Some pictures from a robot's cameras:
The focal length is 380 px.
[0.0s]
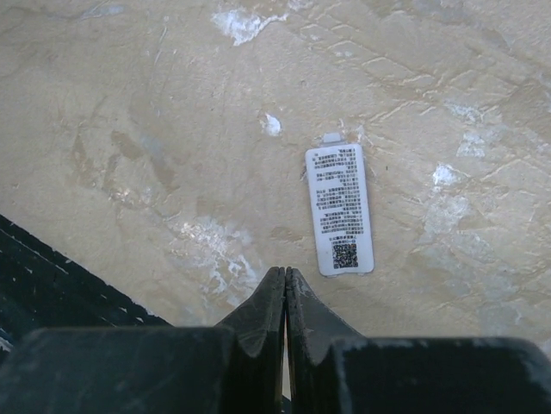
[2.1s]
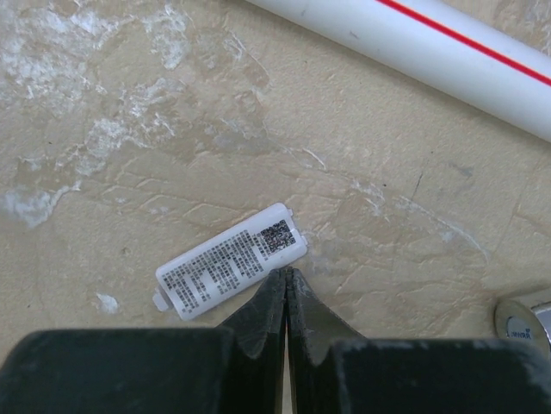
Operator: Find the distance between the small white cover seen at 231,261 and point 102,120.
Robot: Looks like 0.071m.
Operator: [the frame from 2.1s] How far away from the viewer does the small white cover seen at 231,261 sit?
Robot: The depth is 0.150m.
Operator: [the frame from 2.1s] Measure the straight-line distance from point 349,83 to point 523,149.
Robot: Roughly 0.079m.
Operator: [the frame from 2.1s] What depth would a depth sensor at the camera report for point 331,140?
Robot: It's 0.146m away.
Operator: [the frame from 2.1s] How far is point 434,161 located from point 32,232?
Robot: Looks like 0.159m.
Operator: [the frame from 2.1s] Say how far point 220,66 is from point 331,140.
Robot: Around 0.050m.
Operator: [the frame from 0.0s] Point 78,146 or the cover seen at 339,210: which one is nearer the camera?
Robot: The closer one is the cover seen at 339,210.
